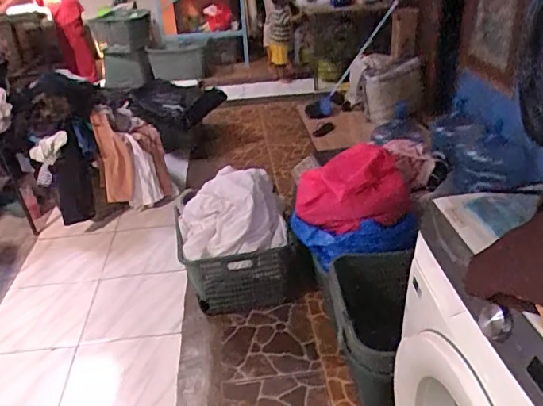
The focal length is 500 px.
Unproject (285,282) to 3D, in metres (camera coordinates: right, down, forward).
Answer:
(0.052, 0.298, 1.887)

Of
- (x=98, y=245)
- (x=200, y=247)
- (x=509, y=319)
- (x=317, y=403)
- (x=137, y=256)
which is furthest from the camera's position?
(x=98, y=245)

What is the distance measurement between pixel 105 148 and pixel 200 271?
1.14 m

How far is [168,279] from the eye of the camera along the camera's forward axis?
2.20m

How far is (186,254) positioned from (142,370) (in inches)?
17.71

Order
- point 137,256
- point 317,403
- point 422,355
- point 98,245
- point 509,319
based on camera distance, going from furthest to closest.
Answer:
point 98,245, point 137,256, point 317,403, point 422,355, point 509,319

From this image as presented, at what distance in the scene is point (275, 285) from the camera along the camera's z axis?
188.8cm

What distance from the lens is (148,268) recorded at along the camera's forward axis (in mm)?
2276

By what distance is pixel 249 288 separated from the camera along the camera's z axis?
1878 mm

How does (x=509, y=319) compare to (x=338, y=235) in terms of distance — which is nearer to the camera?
(x=509, y=319)

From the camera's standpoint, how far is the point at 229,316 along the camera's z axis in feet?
6.28

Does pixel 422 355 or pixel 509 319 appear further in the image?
pixel 422 355

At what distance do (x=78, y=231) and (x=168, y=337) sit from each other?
108.3 cm

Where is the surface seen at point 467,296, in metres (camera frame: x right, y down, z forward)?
(0.298, 0.143, 0.767)

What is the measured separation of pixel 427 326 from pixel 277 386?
0.82 m

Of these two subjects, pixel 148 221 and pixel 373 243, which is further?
pixel 148 221

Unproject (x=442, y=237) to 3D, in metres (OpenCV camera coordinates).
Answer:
(0.299, 0.060, 0.883)

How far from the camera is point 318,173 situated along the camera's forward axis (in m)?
1.53

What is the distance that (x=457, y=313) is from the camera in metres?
0.83

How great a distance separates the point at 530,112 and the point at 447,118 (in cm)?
100.6

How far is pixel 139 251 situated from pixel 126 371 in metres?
0.65

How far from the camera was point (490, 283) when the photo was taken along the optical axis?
0.73 meters

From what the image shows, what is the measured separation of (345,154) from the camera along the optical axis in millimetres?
1629
